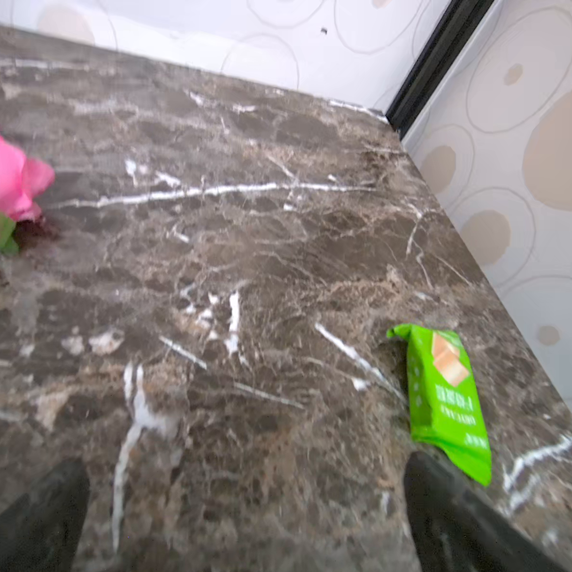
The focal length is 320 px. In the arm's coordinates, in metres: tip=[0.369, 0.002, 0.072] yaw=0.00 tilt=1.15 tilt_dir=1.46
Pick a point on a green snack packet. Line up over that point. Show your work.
Green snack packet: pixel (447, 420)
Spot straight below the gripper: (212, 500)
Gap right in the picture ≈ 0.118 m
Gap up in the picture ≈ 0.036 m
Picture right, in the arm's axes = (cos(yaw), sin(yaw)) = (cos(0.00), sin(0.00)) = (1.000, 0.000)
Picture up, in the arm's axes = (-sin(yaw), cos(yaw)) = (0.000, 1.000)
Move = gap right × picture right + gap up × picture up = 0.118 × (1.000, 0.000) + 0.036 × (0.000, 1.000) = (0.118, 0.036) m
Goal = tip + move = (0.369, 0.002) + (0.118, 0.036) = (0.487, 0.038) m
Distance to move = √(0.118² + 0.036²) = 0.123 m
Already lined up (within 0.02 m)? 0.123 ≥ 0.02, so no
